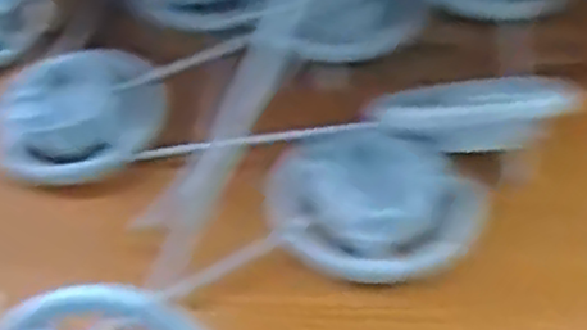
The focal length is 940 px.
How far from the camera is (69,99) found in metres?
0.582

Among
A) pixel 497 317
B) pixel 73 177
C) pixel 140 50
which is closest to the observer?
pixel 497 317

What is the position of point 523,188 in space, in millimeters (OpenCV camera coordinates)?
(123, 12, 525)

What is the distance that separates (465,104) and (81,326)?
0.874 ft

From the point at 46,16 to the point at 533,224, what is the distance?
372mm

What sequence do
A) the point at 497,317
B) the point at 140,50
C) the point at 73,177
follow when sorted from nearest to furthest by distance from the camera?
the point at 497,317, the point at 73,177, the point at 140,50

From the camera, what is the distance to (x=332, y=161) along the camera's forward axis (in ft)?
1.737

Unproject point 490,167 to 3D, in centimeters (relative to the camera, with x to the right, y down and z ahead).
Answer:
(10.7, 0.1, 53.1)

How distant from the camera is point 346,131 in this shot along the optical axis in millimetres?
541

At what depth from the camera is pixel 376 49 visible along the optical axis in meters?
0.606

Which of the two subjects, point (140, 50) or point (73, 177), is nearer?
point (73, 177)

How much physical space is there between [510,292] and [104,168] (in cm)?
24.1

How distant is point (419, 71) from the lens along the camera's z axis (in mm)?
608

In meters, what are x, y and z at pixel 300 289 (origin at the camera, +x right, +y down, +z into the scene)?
(0.003, 0.067, 0.508)

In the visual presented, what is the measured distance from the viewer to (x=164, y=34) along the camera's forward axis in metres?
0.643

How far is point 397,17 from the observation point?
607 mm

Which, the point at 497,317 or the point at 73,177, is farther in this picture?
the point at 73,177

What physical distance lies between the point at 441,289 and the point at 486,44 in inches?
6.86

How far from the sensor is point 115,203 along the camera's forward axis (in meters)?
0.569

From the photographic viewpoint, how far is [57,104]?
0.577 metres

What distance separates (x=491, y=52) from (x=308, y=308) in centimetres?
20.7

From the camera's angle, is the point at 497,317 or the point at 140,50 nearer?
the point at 497,317
